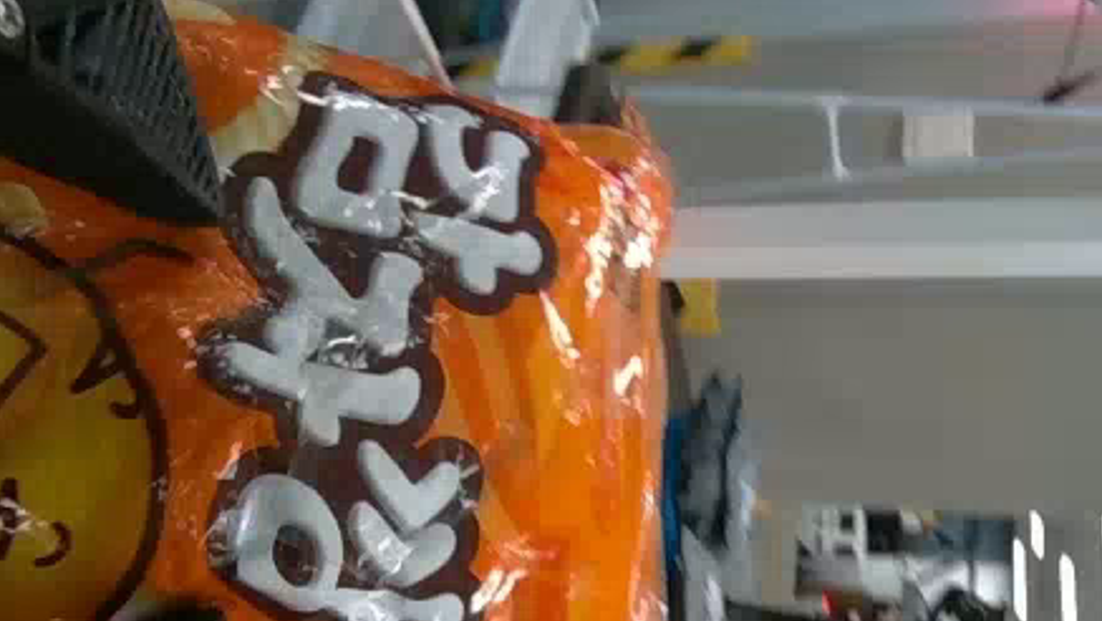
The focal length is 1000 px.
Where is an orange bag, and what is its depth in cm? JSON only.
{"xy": [359, 417], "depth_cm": 18.2}
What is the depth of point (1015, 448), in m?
1.847
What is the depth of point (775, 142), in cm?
172.0
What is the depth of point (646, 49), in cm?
216.7
